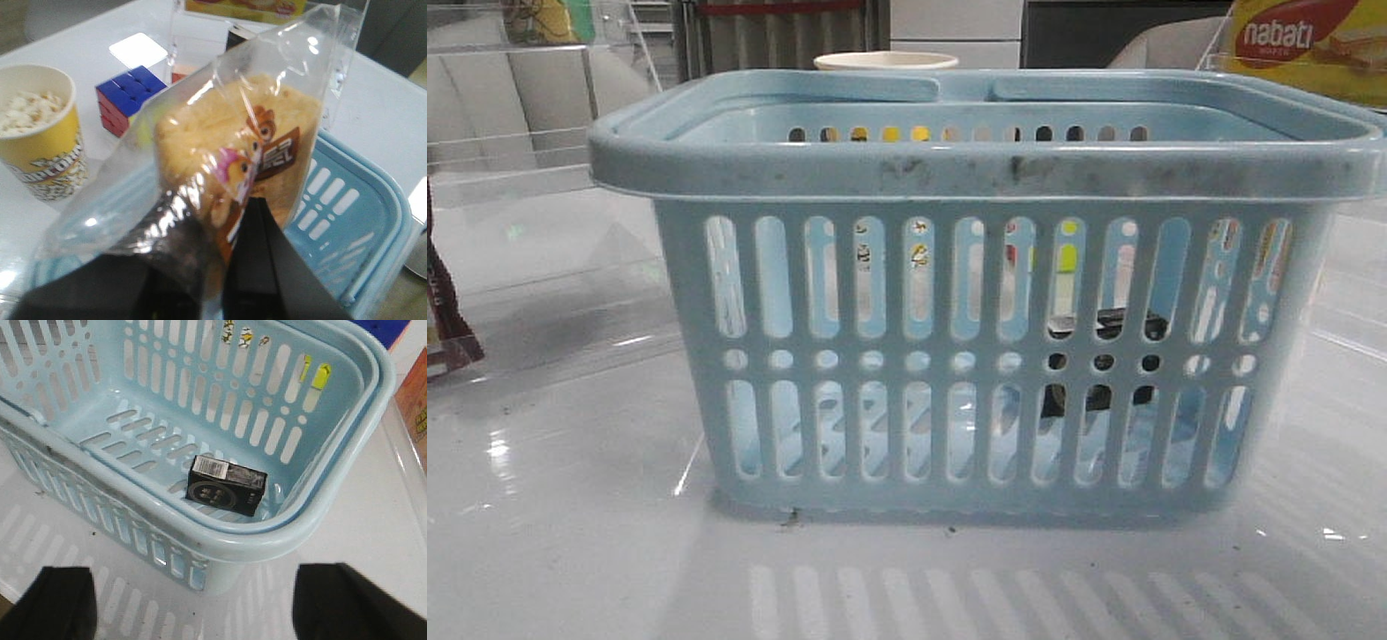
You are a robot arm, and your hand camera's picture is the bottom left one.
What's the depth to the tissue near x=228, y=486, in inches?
around 16.1 in

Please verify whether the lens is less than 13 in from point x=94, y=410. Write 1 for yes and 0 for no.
0

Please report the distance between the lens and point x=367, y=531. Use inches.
around 18.4 in

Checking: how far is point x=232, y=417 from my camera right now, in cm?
around 46.0 cm

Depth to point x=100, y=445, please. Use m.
around 0.478 m

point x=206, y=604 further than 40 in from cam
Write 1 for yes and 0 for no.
0

